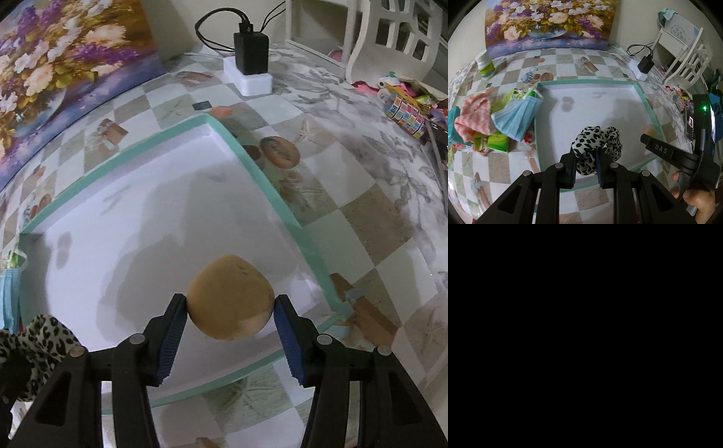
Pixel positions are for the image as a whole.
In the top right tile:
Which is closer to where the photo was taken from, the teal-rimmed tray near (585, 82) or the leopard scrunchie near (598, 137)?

the leopard scrunchie

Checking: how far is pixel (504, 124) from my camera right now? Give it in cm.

14.0 cm

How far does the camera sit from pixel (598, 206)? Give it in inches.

5.9 in

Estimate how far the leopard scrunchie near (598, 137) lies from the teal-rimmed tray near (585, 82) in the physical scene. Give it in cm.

19.3 cm

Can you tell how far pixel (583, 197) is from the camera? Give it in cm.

15.8 cm

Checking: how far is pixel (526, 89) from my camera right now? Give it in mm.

248 mm

